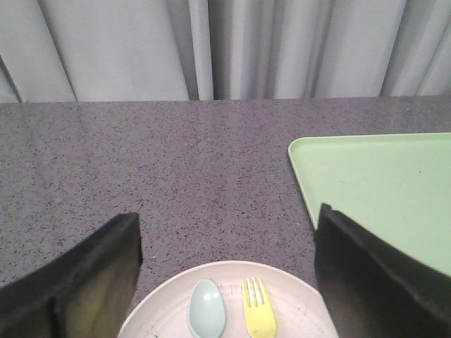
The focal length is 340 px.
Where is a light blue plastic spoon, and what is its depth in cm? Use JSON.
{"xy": [208, 310], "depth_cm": 30.8}
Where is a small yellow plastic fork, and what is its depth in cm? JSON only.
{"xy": [258, 310], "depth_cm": 30.9}
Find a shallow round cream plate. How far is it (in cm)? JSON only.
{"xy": [225, 299], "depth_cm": 32.3}
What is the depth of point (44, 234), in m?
0.38
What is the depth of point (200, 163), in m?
0.48
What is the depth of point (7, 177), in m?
0.45
